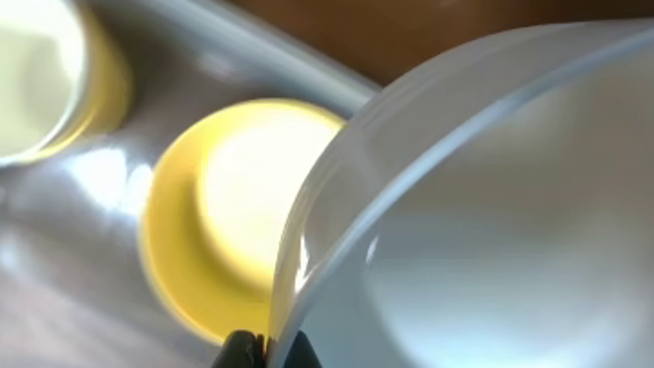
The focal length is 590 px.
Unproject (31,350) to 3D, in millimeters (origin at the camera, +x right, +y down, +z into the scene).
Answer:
(-174, 98, 331)

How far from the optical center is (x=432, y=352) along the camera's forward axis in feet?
0.48

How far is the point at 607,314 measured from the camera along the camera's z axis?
14.8 centimetres

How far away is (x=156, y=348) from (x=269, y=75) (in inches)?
6.77

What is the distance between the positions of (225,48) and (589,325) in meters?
0.25

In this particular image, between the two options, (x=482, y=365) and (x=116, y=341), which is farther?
(x=116, y=341)

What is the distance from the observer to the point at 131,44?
326mm

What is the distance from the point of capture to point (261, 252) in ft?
1.08

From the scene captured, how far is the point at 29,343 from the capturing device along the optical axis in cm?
33.1

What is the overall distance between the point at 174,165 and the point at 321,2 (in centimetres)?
12.7

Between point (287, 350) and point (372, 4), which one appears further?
point (372, 4)

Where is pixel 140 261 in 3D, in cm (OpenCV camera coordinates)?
(-10.9, 4.5, 33.4)

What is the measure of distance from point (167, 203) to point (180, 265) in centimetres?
3.3

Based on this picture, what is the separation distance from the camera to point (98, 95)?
25.2 cm

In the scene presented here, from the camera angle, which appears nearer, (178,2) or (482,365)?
(482,365)

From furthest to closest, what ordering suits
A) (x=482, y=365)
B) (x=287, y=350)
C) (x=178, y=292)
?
1. (x=178, y=292)
2. (x=482, y=365)
3. (x=287, y=350)

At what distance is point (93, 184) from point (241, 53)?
0.376ft

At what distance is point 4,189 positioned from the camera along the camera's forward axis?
32.4 cm

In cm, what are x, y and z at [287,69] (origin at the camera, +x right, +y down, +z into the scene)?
(-2.4, -6.6, 33.5)

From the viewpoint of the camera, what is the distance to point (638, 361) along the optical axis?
14.9cm

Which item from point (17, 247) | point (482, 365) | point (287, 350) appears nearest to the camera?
point (287, 350)

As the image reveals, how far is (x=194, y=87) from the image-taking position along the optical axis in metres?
0.33
